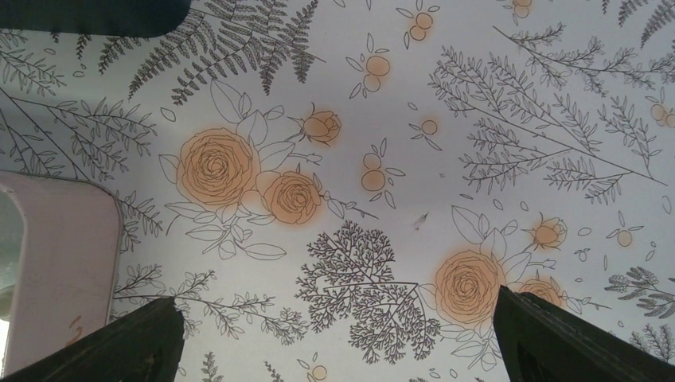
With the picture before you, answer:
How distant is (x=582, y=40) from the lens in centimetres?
19.7

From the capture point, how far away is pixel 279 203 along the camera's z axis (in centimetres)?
17.5

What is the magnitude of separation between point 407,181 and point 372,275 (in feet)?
0.175

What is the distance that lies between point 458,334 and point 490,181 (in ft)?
0.280

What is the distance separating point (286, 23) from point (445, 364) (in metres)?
0.199

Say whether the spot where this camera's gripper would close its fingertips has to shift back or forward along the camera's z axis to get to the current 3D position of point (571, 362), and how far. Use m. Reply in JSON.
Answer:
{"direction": "back", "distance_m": 0.026}

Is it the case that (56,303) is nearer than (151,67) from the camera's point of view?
Yes

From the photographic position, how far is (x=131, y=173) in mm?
167

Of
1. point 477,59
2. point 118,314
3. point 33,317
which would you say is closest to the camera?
point 33,317

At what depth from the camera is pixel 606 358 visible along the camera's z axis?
6.0cm

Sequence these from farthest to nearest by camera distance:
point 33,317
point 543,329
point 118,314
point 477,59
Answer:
point 477,59 > point 118,314 > point 33,317 > point 543,329

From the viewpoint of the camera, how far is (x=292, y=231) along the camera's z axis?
175 millimetres

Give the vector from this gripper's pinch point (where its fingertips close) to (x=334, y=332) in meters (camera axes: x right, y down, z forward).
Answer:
(-0.004, 0.037, 0.080)

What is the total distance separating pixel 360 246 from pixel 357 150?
50mm

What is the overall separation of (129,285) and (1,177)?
0.074 m

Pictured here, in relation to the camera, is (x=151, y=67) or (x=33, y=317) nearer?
(x=33, y=317)

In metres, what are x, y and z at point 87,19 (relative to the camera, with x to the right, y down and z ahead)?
(-0.120, -0.084, 0.162)

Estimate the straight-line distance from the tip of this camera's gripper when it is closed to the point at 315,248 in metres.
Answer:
0.082

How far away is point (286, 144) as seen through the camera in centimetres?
17.6

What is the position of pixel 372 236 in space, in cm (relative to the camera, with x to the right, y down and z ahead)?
(1.8, 2.2, 18.0)

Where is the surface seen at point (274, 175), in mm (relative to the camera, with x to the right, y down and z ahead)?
(-33, -9, 175)

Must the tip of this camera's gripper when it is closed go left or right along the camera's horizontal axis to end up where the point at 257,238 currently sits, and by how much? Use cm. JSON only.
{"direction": "left", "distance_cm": 4.3}

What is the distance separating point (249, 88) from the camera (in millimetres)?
175

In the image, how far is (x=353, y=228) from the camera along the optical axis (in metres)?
0.178

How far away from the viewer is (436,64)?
0.187 metres

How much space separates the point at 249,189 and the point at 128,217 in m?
0.060

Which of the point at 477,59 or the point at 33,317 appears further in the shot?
the point at 477,59
